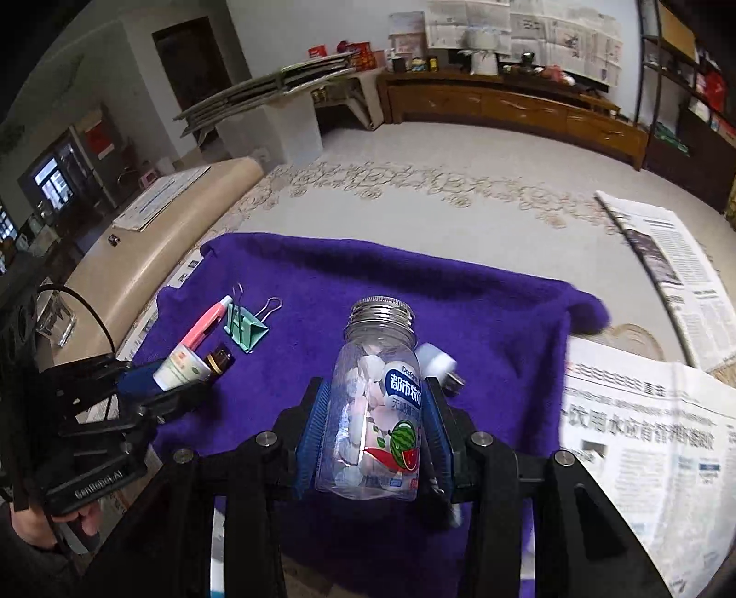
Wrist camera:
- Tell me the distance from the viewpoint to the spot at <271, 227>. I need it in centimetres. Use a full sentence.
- The distance from the camera to the spot at <271, 227> is 34 centimetres.
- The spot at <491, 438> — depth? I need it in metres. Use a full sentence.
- The range from the camera to the spot at <491, 438> is 0.07 metres.
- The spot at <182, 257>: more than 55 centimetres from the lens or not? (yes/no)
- No
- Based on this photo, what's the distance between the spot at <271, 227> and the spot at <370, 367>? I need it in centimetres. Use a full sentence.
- The segment joining the spot at <271, 227> and the spot at <370, 367> has a length of 30 centimetres.
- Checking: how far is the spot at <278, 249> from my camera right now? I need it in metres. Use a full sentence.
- Measured from the camera, the spot at <278, 249> is 0.25 metres away.
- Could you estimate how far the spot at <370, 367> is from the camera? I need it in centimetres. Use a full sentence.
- Along the camera's viewing axis, the spot at <370, 367> is 10 centimetres out.
